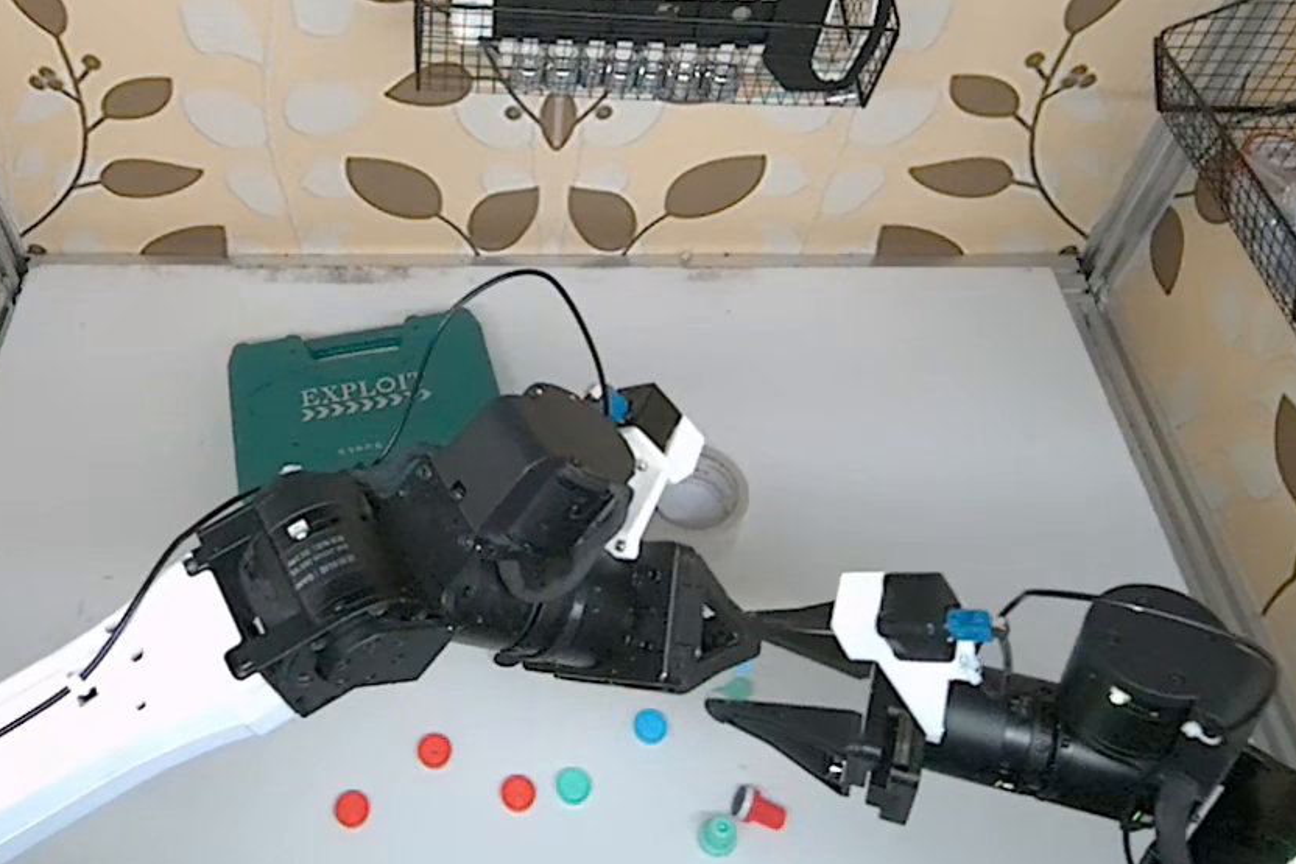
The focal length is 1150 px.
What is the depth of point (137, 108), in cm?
111.1
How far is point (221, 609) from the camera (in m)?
0.43
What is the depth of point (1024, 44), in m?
1.04
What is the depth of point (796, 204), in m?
1.21
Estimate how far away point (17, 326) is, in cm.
121.0
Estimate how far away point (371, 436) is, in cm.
102.7
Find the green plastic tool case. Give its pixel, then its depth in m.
(323, 391), 1.061 m
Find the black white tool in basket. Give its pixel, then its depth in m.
(823, 17), 0.853 m
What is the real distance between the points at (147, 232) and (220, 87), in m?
0.23
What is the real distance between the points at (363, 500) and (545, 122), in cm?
72.9
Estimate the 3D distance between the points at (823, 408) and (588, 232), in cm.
31.4
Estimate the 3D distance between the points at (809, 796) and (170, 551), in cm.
63.0
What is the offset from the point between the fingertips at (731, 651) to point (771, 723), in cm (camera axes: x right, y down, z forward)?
1.5, 3.0, -2.7
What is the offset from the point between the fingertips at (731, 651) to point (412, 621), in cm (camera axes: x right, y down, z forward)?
-15.9, -5.1, -16.5
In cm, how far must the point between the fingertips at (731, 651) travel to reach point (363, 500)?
24.1
